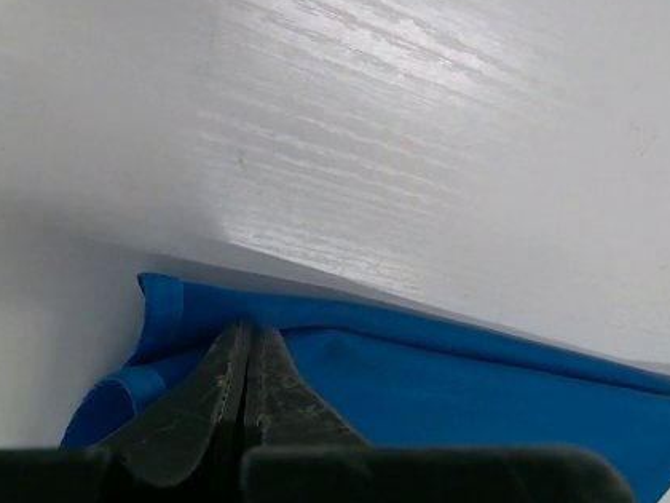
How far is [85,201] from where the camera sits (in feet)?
0.473

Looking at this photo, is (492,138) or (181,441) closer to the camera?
(181,441)

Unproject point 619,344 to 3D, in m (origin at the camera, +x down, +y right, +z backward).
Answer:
(0.034, 0.104, -0.237)

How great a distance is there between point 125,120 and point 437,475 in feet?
0.416

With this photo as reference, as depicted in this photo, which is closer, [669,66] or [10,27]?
[10,27]

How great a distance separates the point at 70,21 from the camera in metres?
0.128

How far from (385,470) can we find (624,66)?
7.21 inches

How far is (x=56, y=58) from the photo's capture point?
130mm

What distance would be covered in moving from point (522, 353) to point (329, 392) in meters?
0.071

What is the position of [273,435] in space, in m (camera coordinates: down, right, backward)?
(0.024, -0.008, -0.080)

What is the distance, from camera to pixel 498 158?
0.600ft

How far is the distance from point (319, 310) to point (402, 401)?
0.049m

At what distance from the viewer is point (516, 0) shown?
0.165 m

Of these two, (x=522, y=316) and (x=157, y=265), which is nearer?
(x=157, y=265)

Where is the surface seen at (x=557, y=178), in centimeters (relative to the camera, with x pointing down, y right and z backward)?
(-2.2, 6.6, -19.4)

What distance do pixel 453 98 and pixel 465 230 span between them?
4.0cm

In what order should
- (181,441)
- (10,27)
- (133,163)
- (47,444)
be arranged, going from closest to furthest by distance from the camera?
(181,441)
(10,27)
(133,163)
(47,444)

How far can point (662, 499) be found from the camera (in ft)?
0.965

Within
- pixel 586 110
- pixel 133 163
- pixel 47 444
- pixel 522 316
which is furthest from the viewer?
pixel 522 316

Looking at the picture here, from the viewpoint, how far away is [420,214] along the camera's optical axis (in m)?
0.181

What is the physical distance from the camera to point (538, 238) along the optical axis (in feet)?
0.660

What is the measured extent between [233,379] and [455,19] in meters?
0.109

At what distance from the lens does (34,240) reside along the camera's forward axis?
14.3cm
